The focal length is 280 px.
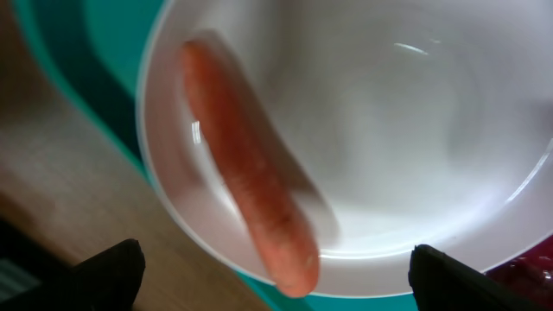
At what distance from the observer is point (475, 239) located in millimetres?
149

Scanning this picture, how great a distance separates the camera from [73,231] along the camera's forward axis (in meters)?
0.184

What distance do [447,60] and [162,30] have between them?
10.8cm

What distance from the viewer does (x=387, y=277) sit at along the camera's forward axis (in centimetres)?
16.4

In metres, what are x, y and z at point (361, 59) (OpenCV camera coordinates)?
(0.034, -0.039, 0.112)

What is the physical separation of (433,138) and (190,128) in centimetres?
11.2

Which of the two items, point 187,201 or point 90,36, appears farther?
point 187,201

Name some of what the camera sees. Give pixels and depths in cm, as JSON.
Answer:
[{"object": "carrot", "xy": [246, 185], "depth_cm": 12.2}, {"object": "plate", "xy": [415, 130], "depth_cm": 12.6}]

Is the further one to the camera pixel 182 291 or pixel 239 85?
pixel 182 291

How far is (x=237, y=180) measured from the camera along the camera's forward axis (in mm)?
121

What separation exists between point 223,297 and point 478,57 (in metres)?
0.218

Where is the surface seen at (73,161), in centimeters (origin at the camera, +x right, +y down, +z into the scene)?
(-11.2, 0.3, 15.3)

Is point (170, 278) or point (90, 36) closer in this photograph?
point (90, 36)

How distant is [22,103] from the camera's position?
0.136 m

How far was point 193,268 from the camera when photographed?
0.197 m

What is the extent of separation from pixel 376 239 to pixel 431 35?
0.360ft

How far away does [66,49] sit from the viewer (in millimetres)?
110

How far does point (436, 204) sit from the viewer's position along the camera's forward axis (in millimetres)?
147
